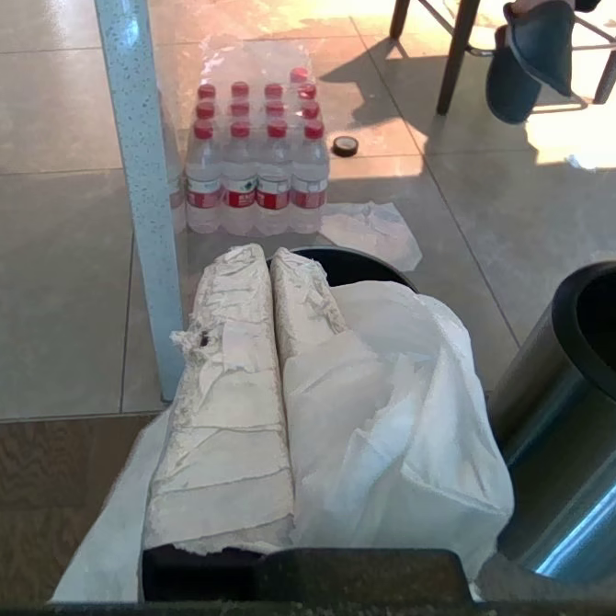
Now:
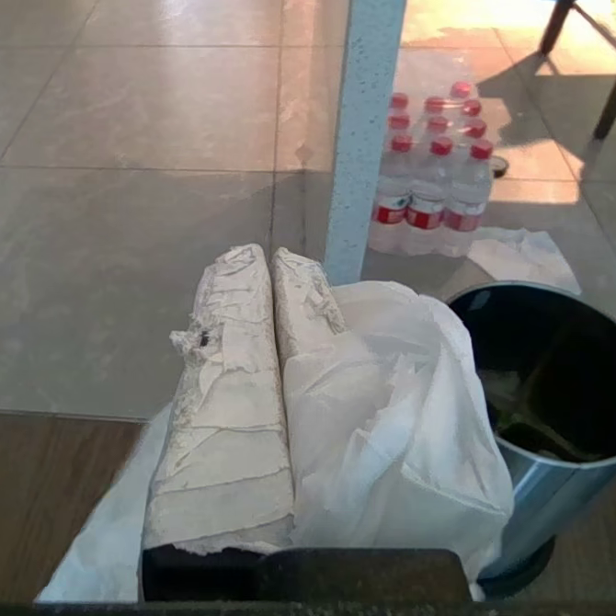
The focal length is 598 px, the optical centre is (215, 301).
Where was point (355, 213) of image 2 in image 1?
[154, 194]
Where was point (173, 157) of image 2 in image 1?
[37, 161]
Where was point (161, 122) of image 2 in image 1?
[26, 127]
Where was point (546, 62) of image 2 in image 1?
[396, 47]
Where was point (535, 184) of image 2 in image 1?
[384, 160]
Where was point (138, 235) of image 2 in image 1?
[1, 240]
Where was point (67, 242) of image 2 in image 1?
out of view
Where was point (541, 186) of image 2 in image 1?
[389, 161]
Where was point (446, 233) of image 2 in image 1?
[295, 212]
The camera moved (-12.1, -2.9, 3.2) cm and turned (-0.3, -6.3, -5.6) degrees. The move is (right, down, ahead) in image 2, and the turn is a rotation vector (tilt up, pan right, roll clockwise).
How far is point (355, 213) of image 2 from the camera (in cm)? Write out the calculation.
In image 1: (154, 194)
Lens distortion: small
With the camera's turn undone = (154, 194) rotated by (0.3, 6.3, 5.6) degrees = (231, 189)
Shift in x = 231 - 355 = -124 px
Pixels from centre = 231 - 215 = 16 px
Depth = (focal length · move right - pixels from centre · move ahead) / shift = (598 · (-12.1) - 16 · 3.2) / (-124) = (-7235.8 - 51.2) / (-124) = -7287 / (-124) = 58.8 cm
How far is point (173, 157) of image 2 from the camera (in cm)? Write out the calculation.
In image 1: (37, 161)
Lens distortion: small
With the camera's turn undone = (37, 161) rotated by (0.3, 6.3, 5.6) degrees = (120, 148)
Shift in x = 120 - 173 = -53 px
Pixels from centre = 120 - 215 = -95 px
Depth = (focal length · move right - pixels from centre · move ahead) / shift = (598 · (-12.1) - (-95) · 3.2) / (-53) = (-7235.8 - (-304)) / (-53) = -6931.8 / (-53) = 130.8 cm
